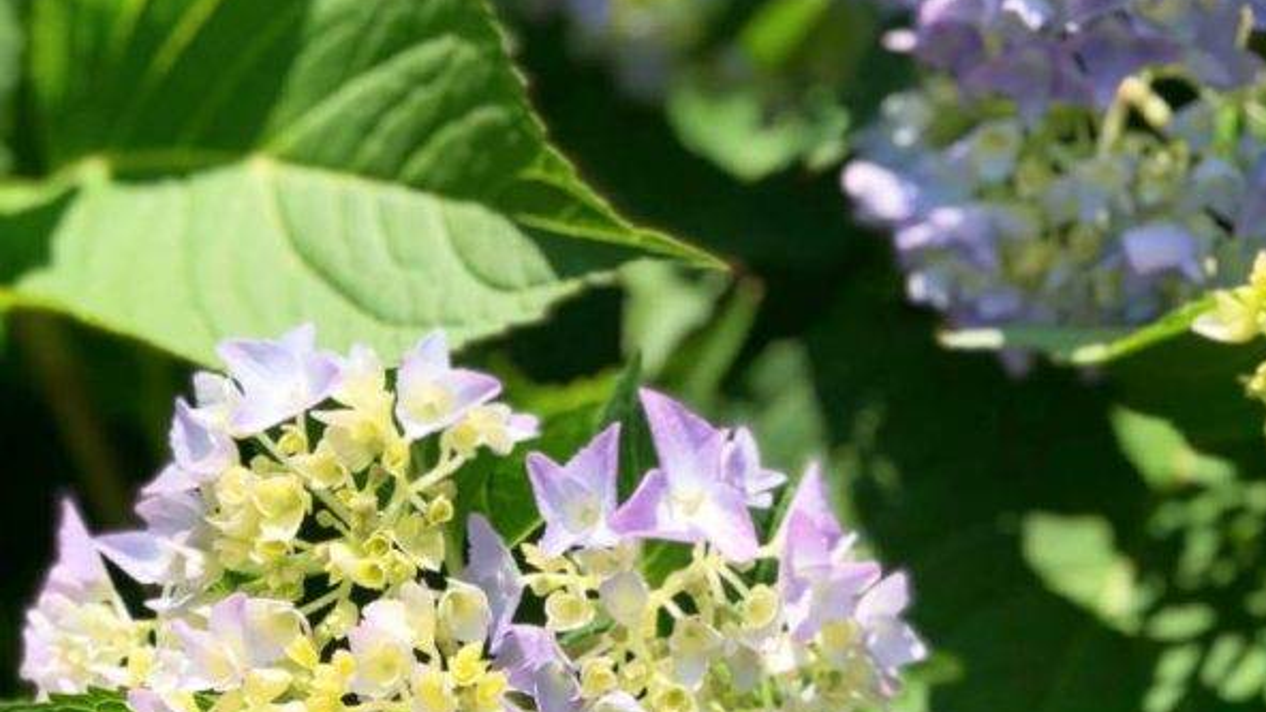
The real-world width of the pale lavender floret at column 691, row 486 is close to 2.6 cm.
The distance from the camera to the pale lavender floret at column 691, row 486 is 60.5 cm.
